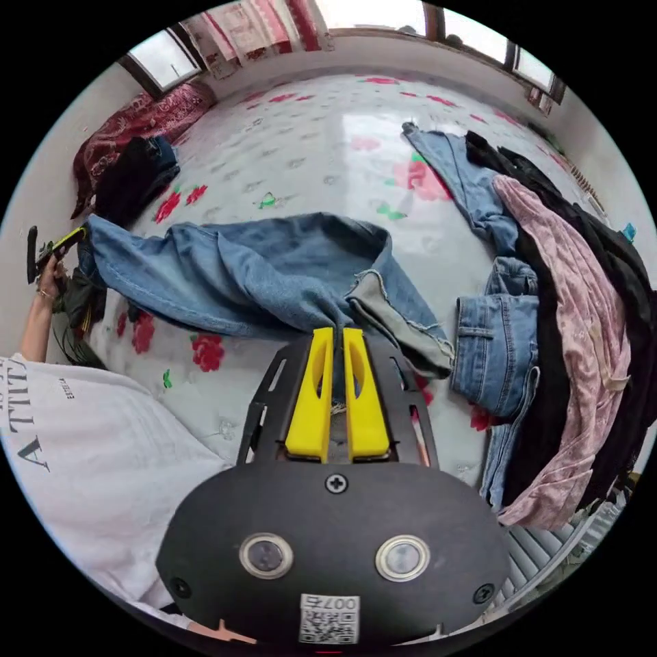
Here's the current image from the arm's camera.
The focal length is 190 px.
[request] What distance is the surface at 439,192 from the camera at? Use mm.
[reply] ~285 millimeters.
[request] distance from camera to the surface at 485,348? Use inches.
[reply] ~8.3 inches.
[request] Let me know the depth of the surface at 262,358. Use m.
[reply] ~0.289 meters.
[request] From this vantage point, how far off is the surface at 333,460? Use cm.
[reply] ~24.8 centimeters.
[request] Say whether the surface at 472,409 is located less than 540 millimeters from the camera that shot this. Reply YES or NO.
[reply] YES.
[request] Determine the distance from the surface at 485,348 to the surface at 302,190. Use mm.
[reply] ~425 millimeters.
